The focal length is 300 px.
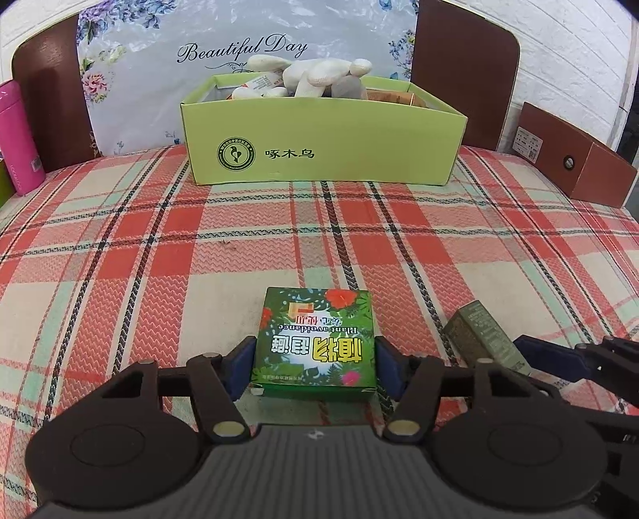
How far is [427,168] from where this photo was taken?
11.48 inches

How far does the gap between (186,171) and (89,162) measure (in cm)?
21.6

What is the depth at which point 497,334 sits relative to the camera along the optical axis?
15.1 cm

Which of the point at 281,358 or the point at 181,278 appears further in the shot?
the point at 181,278

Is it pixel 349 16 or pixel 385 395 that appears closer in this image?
pixel 385 395

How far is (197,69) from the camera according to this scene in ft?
1.012

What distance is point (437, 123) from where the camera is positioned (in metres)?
0.250

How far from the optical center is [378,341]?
0.137m

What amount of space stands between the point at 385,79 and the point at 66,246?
17.29 inches

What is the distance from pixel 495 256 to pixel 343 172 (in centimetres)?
17.0

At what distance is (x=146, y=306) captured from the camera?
6.96 inches

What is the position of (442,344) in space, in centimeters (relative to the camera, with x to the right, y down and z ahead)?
(8.0, 4.7, 17.1)

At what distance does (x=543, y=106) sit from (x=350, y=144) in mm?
518

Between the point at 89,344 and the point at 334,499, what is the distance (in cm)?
18.8

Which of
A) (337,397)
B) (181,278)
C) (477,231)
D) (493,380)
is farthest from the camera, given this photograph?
(477,231)

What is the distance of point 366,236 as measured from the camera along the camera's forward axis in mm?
238

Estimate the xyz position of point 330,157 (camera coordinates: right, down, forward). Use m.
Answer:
(0.015, -0.110, 0.275)

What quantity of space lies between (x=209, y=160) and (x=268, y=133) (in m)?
0.063

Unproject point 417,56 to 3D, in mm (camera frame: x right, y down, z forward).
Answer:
(149, -314, 333)

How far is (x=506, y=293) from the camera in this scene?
0.207 meters

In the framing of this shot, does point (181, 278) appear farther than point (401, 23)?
No

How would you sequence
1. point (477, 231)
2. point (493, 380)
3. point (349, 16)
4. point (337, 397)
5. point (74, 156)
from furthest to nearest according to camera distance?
point (74, 156) > point (349, 16) > point (477, 231) > point (337, 397) > point (493, 380)

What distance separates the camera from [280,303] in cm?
15.4
